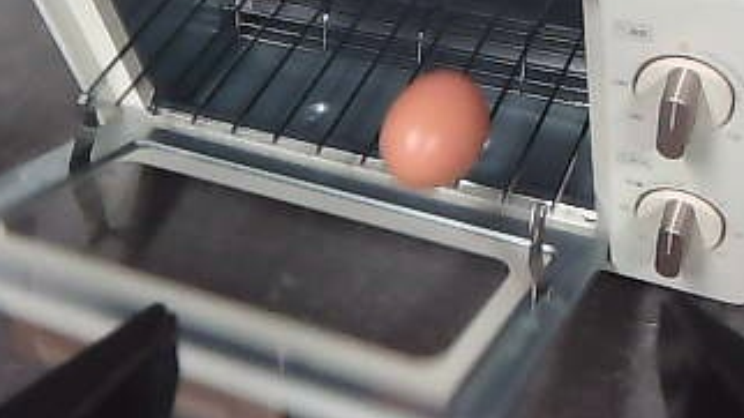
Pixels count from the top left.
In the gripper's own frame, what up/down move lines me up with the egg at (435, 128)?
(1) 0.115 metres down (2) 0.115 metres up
1
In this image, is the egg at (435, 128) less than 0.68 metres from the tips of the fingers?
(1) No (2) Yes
2
